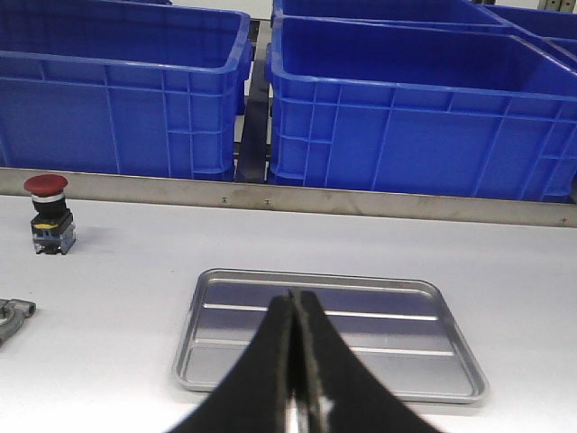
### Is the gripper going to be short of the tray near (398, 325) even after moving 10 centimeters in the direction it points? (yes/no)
yes

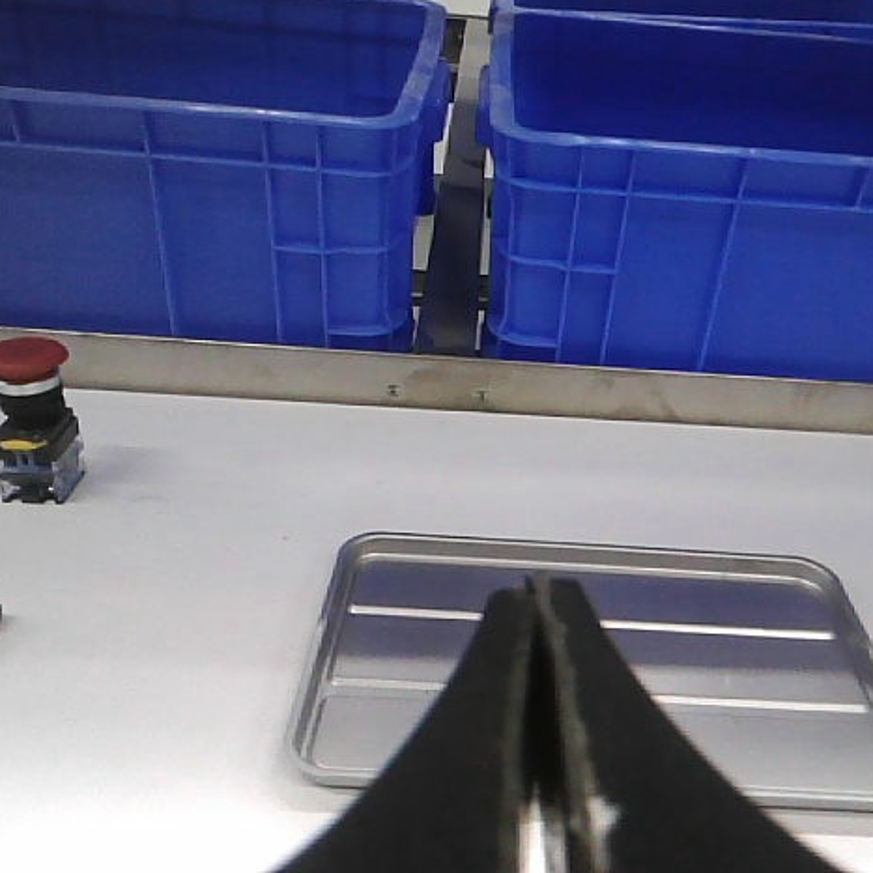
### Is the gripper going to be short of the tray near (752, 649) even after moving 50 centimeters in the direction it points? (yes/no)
no

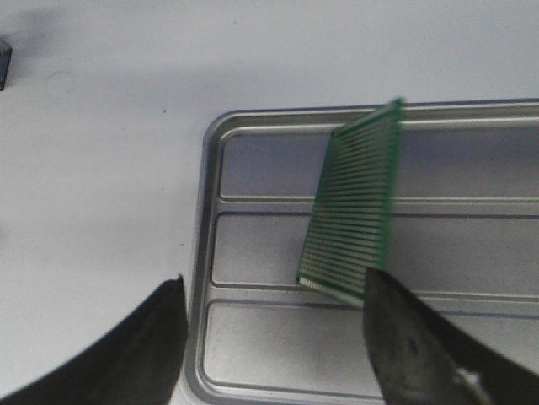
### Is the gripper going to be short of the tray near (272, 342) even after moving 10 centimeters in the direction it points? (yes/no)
no

